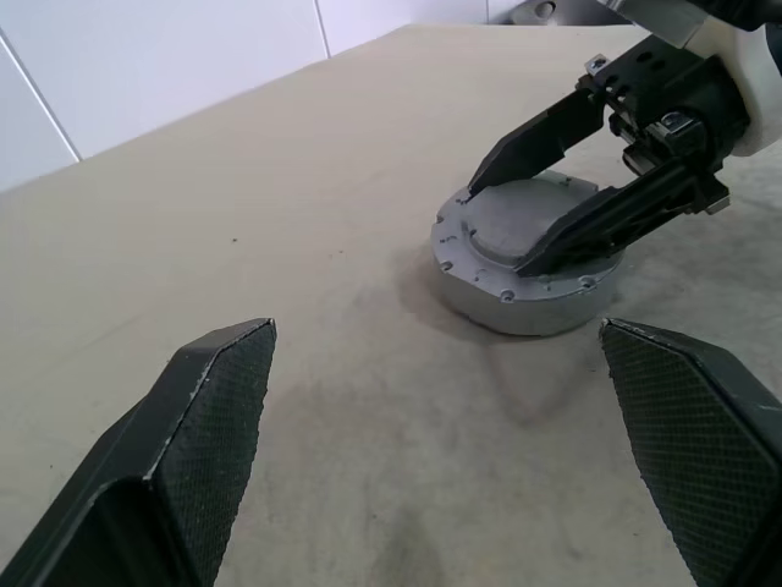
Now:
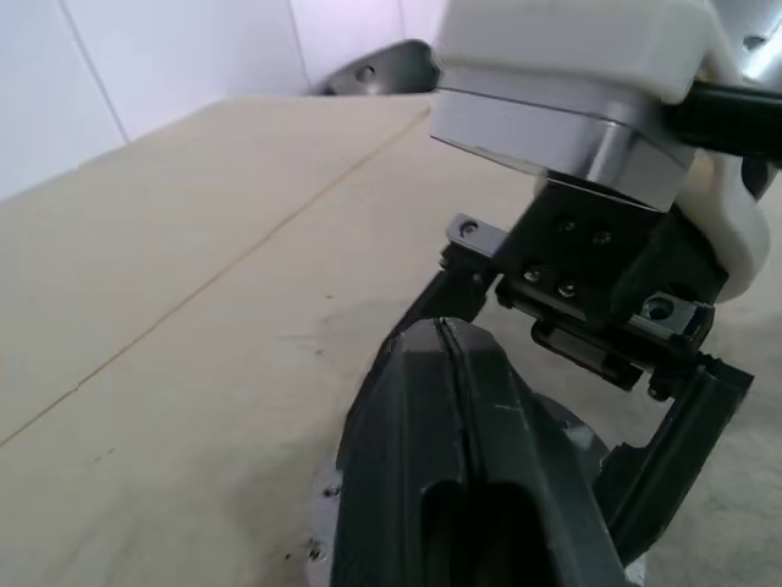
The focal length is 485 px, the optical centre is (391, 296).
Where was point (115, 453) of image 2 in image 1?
[347, 251]
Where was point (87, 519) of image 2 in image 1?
[333, 281]
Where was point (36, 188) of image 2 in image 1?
[260, 89]
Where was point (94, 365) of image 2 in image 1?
[327, 202]
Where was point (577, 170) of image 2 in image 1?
moved
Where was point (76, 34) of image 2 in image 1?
out of view
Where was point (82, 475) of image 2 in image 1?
[327, 260]
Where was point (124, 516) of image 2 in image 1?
[357, 283]
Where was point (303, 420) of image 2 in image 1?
hidden
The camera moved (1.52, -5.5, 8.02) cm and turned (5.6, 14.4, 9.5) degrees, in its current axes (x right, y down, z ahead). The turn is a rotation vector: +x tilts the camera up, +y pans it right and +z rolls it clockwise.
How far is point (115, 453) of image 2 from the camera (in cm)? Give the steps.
Same point in image 1: (347, 251)
Lens distortion: small
Corrected for the turn = (347, 251) rotated by (-5.6, -14.4, -9.5) degrees = (216, 316)
Parallax in y = 316 − 453 = -137 px
Pixels from centre = 316 − 296 = 20 px
Depth = (focal length × move down − pixels from centre × move ahead) / parallax = (485 × (-5.5) − 20 × 8.02) / (-137) = (-2667.5 − 160.4) / (-137) = -2827.9 / (-137) = 20.6 cm
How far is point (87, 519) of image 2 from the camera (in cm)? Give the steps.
Same point in image 1: (333, 281)
Lens distortion: small
Corrected for the turn = (333, 281) rotated by (-5.6, -14.4, -9.5) degrees = (205, 350)
Parallax in y = 350 − 519 = -169 px
Pixels from centre = 350 − 296 = 54 px
Depth = (focal length × move down − pixels from centre × move ahead) / parallax = (485 × (-5.5) − 54 × 8.02) / (-169) = (-2667.5 − 433.08) / (-169) = -3100.58 / (-169) = 18.3 cm
